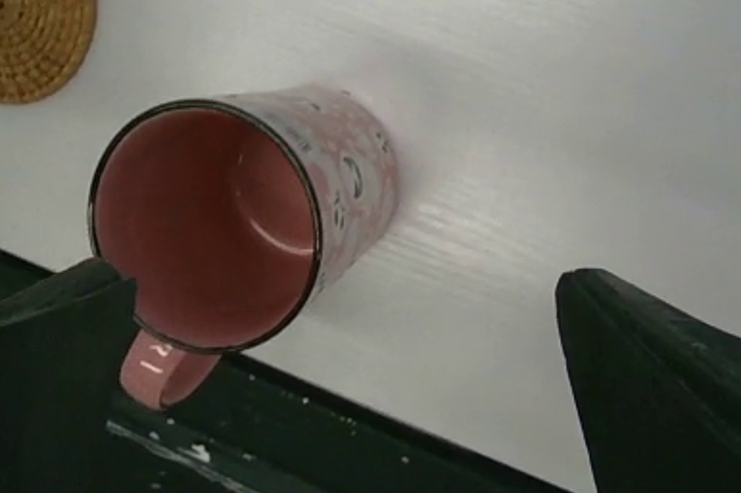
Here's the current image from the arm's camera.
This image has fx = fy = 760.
Input: Which direction, right or left, would you tug the mug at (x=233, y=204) to get it farther from the middle of the image?
Output: Left.
Input: To bring the mug to the middle of the view, should the image content be dragged right or left?
Output: Right.
